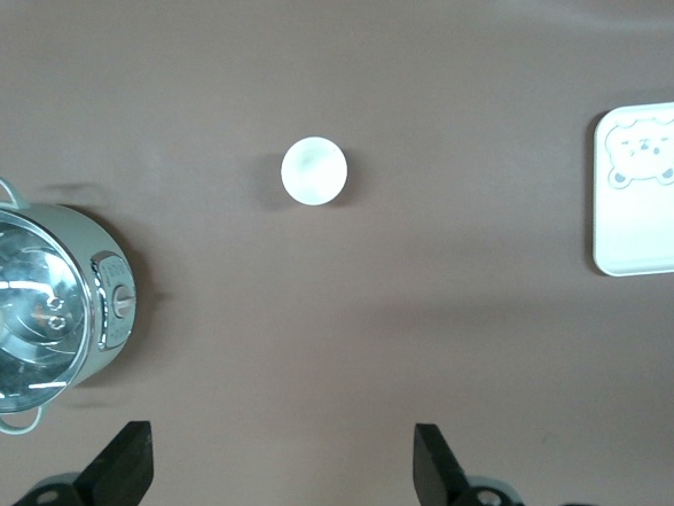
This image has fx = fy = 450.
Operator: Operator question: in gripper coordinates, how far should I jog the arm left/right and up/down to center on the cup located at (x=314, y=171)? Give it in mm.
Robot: 14 mm to the right, 162 mm up.
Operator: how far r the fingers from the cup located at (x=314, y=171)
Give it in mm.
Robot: ~439 mm.
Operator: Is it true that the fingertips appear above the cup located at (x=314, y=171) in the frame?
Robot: No.
